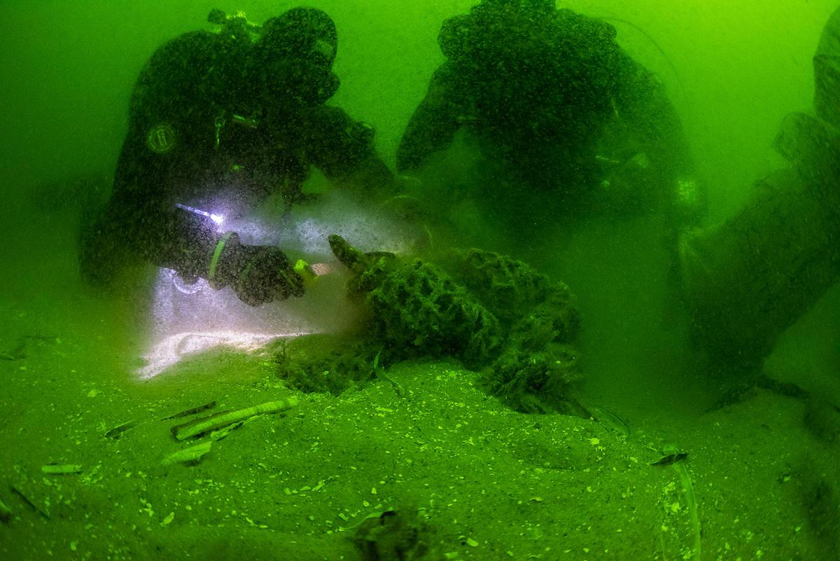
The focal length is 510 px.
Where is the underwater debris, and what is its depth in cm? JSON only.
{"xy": [453, 326], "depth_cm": 120.0}
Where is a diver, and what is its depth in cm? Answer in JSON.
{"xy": [228, 154], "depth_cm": 141.2}
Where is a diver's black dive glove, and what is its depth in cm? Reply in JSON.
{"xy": [253, 271], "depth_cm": 137.1}
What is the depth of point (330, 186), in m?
1.369
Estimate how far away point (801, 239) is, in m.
1.176
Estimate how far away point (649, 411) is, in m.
1.202
